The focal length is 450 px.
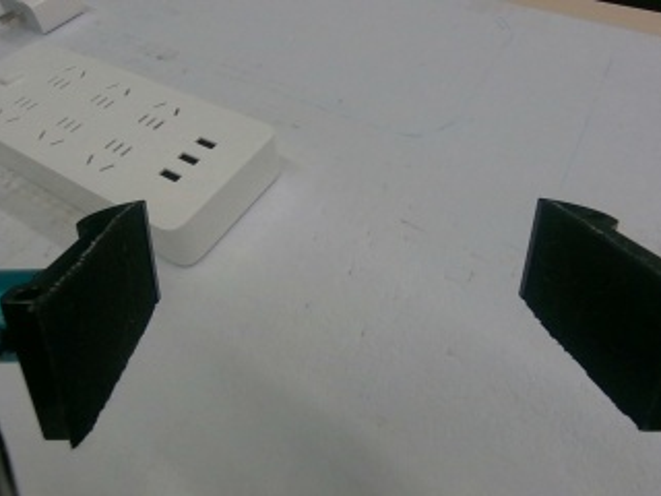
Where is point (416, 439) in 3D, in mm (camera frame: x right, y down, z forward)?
(33, 74, 175)

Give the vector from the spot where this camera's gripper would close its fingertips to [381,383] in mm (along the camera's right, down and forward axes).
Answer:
(19, 50, 76)

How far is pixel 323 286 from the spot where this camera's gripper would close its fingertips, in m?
0.105

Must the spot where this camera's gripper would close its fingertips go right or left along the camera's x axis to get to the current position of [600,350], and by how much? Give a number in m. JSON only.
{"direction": "right", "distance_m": 0.049}

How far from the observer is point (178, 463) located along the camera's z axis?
168 millimetres

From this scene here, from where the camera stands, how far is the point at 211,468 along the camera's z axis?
168mm

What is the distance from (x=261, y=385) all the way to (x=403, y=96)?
0.712 feet

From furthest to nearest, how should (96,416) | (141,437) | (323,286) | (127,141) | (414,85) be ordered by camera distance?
(414,85) → (127,141) → (323,286) → (141,437) → (96,416)

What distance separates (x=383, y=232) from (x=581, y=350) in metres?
0.150

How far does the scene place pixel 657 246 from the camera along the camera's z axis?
0.756ft

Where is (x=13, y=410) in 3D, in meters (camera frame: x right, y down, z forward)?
(-0.133, 0.068, 0.179)

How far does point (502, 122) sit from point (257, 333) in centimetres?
20.5

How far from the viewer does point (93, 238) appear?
7.9 centimetres

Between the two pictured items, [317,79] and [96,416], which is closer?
[96,416]

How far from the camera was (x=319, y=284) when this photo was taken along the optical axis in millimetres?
218

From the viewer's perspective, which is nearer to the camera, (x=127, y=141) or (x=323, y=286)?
(x=323, y=286)

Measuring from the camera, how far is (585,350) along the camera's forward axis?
0.091 m

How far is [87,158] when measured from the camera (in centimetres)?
23.2

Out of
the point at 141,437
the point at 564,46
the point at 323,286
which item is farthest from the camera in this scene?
the point at 564,46

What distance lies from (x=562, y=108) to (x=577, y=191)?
0.248ft

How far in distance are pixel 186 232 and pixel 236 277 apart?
0.033 metres

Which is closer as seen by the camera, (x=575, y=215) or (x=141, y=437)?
(x=575, y=215)

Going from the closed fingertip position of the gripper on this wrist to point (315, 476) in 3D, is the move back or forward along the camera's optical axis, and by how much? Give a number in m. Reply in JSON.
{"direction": "forward", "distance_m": 0.054}

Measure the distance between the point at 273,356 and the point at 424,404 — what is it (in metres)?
0.066

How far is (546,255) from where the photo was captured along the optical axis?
3.96 inches

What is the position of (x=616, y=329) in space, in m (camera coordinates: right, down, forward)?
(0.051, 0.015, 0.083)

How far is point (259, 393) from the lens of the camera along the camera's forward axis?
18.5 cm
